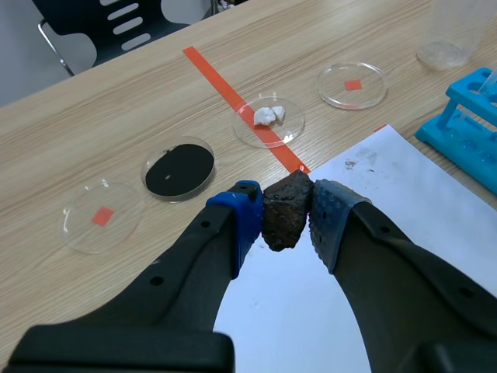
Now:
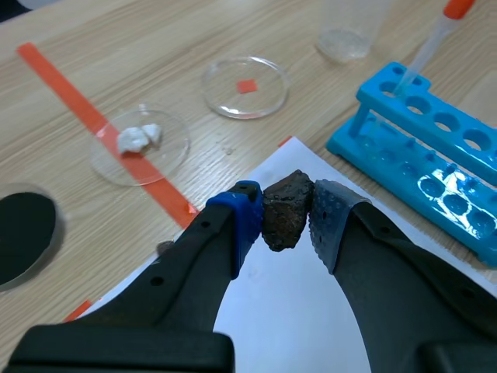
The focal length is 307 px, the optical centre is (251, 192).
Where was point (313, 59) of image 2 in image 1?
[412, 66]
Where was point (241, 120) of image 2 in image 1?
[346, 110]
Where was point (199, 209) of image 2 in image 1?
[309, 168]
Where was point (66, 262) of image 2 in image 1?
[216, 190]
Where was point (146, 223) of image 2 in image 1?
[271, 173]
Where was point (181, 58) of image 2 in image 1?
[301, 61]
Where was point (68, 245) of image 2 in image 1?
[218, 180]
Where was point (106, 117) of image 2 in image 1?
[245, 100]
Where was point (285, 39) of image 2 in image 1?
[389, 49]
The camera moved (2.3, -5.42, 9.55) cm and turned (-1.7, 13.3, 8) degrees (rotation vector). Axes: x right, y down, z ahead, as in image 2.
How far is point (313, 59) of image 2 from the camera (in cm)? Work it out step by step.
Match in image 1: (412, 66)
Lens distortion: small
Without the rotation = (412, 66) rotated by (1.7, -13.3, -8) degrees = (314, 51)
Parallax in y = 51 - 59 = -8 px, too small to triangulate
Depth ≈ 35.5 cm
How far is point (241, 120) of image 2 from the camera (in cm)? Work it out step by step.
Match in image 1: (346, 110)
Lens distortion: small
Without the rotation = (346, 110) rotated by (1.7, -13.3, -8) degrees = (260, 96)
Parallax in y = 96 - 120 = -24 px
Pixels from centre = 96 - 192 = -96 px
Depth = (focal length × move down - pixels from centre × move ahead) / parallax = (307 × (-5.42) - (-96) × 9.55) / (-24) = (-1663.94 - (-916.8)) / (-24) = -747.14 / (-24) = 31.1 cm
